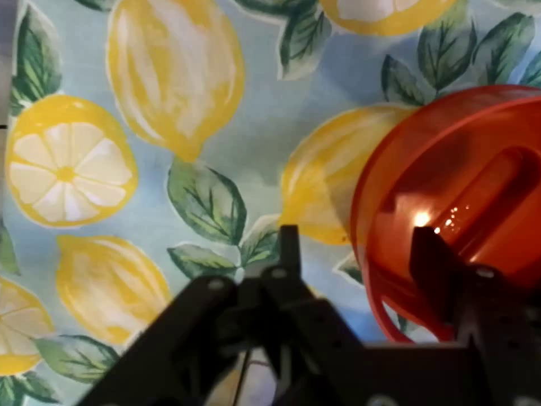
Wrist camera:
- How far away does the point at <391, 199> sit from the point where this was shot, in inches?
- Its depth is about 8.3 in.
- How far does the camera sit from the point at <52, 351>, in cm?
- Roughly 27.0 cm from the viewpoint.
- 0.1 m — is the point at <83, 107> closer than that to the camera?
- Nope
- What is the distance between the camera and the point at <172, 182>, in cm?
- 22.7 cm or so.
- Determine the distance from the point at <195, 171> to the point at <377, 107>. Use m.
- About 0.100 m.
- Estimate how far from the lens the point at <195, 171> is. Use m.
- Approximately 0.223 m.
